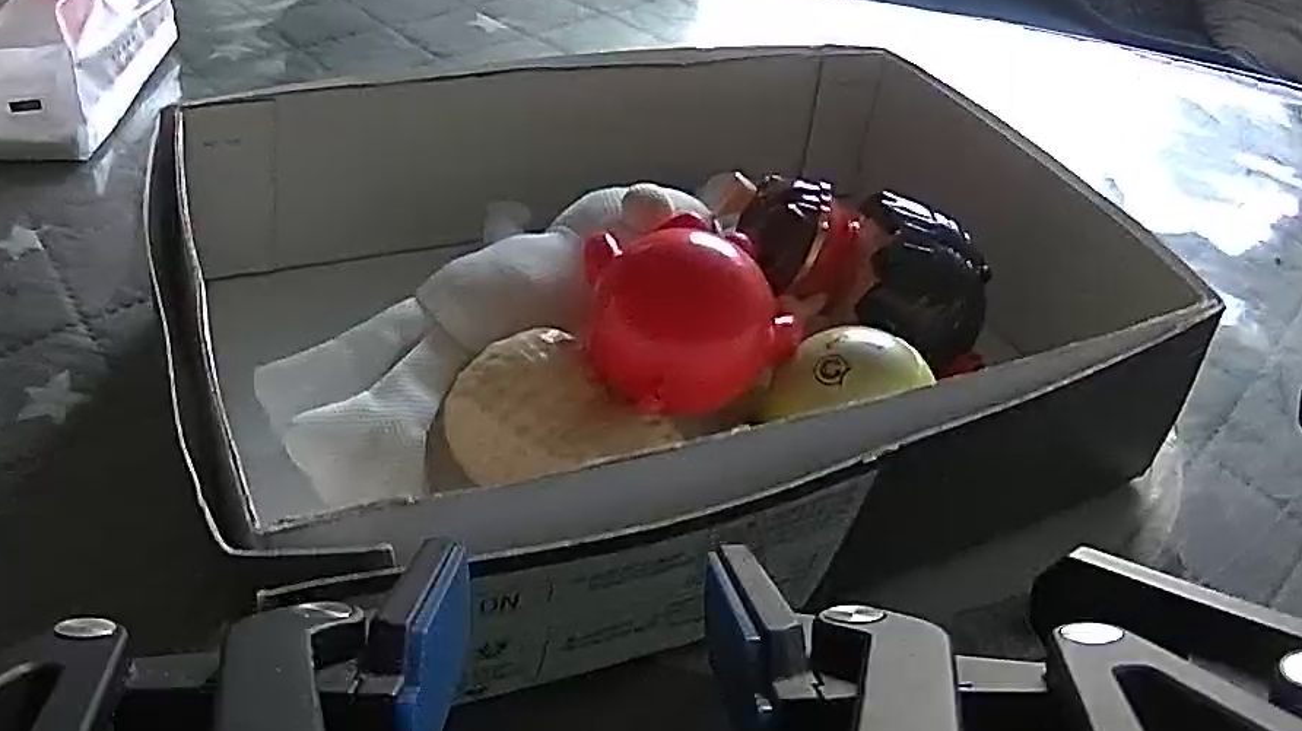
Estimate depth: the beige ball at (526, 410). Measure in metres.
0.269 m.

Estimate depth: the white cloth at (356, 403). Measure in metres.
0.276 m.

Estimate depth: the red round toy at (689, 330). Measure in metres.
0.268 m.

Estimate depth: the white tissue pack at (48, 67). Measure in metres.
0.397 m.

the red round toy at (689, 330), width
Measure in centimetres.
5.0 cm.

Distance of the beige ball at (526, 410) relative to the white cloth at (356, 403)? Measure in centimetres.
4.5 cm.

